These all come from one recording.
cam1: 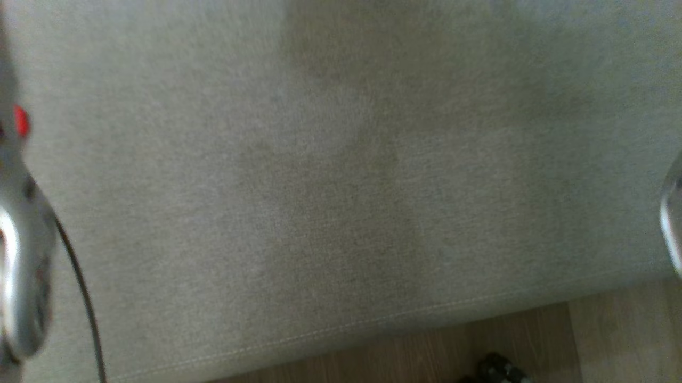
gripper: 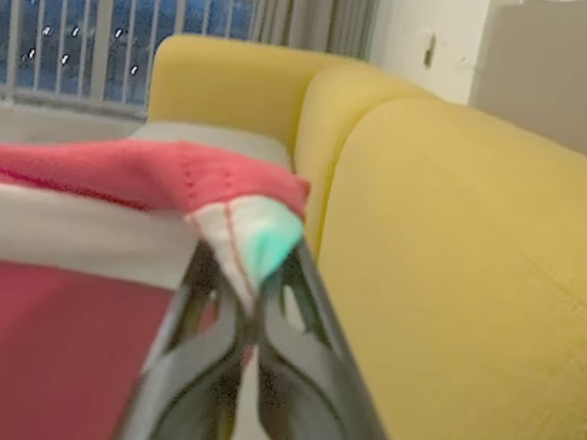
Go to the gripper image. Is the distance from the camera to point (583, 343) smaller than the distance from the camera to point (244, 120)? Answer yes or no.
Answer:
Yes.
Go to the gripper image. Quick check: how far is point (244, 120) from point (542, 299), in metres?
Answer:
2.26 m.
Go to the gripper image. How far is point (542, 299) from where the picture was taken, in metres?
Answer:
0.48 m.
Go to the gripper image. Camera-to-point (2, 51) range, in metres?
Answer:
3.70 m.
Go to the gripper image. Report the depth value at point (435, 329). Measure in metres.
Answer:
0.62 m.
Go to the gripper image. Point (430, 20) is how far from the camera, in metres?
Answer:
2.18 m.
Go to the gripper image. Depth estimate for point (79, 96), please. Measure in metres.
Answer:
3.77 m.
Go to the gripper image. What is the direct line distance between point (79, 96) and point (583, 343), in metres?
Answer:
3.68 m.
